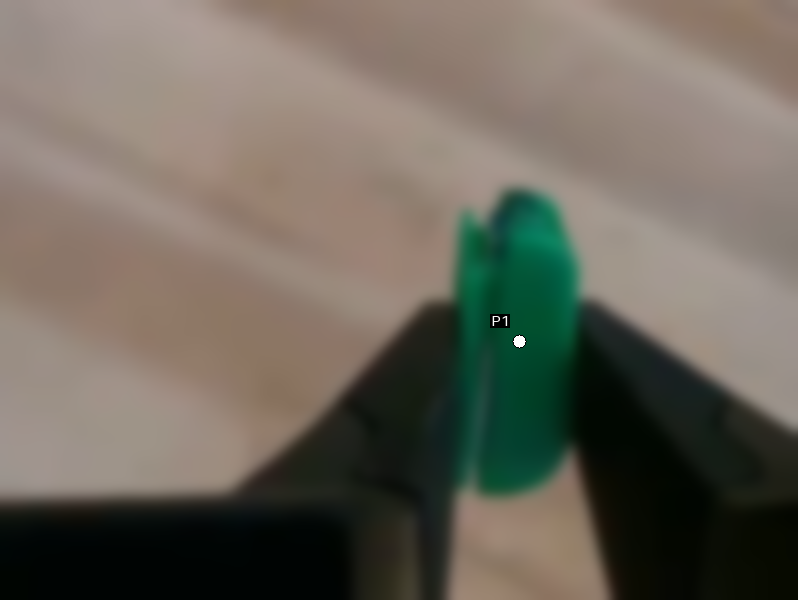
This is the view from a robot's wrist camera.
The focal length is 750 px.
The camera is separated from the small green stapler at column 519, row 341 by four inches.
